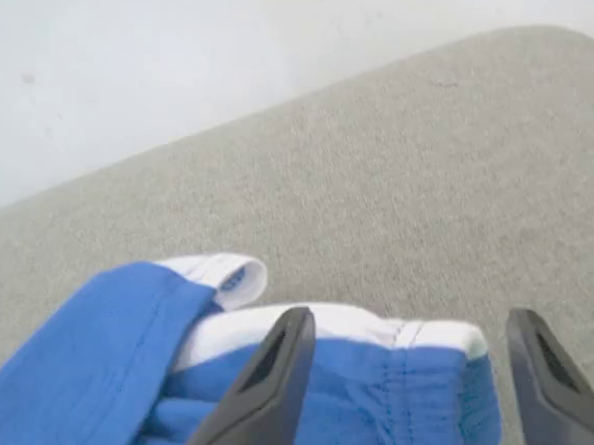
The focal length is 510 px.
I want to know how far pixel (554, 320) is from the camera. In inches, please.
6.9 in

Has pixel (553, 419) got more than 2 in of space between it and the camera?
yes

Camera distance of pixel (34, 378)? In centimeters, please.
16.7 cm

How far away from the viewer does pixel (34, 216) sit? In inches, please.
15.2 in

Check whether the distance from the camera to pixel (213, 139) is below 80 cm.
yes

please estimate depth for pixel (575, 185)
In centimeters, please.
22.8 cm

